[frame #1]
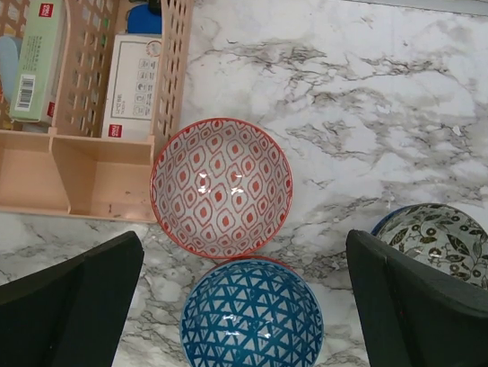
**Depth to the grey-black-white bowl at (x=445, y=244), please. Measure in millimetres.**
The camera is 328 mm from the grey-black-white bowl at (x=445, y=244).

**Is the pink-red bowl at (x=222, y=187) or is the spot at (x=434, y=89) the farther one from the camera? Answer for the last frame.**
The spot at (x=434, y=89) is the more distant one.

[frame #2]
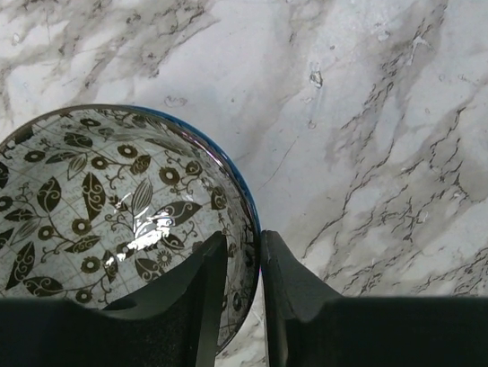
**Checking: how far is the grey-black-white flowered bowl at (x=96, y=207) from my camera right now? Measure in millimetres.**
I'd say 184 mm.

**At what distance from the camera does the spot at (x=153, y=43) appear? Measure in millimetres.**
Maybe 196 mm.

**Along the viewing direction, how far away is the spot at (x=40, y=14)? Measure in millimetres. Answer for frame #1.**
Its depth is about 323 mm.

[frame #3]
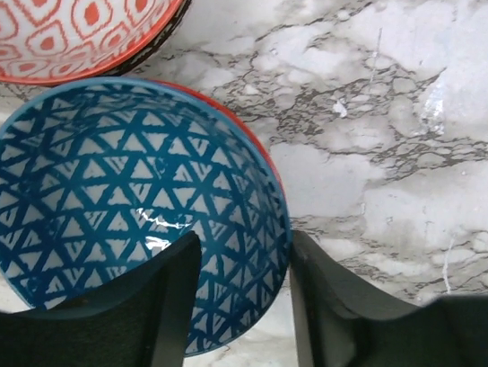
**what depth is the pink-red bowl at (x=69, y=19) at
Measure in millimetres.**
It's 177 mm away.

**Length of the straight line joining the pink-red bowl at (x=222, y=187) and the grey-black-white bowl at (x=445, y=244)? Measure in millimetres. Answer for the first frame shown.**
I'd say 222 mm.

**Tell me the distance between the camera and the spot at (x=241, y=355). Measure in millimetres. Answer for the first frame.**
306 mm.

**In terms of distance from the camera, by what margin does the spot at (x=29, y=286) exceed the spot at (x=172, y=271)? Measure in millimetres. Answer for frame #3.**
Roughly 49 mm.

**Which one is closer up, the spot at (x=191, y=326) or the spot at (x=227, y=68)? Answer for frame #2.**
the spot at (x=191, y=326)

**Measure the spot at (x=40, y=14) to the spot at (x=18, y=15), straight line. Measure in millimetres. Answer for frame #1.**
Around 53 mm.

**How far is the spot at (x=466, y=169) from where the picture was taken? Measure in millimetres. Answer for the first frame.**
Estimated at 376 mm.

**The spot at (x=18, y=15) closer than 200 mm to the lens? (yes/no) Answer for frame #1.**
no

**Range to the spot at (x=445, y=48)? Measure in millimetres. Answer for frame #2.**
Looks like 185 mm.

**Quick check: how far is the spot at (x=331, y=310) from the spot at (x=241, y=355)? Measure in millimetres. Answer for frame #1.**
About 106 mm apart.

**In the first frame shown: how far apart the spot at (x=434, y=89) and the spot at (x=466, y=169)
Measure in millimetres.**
I'd say 98 mm.

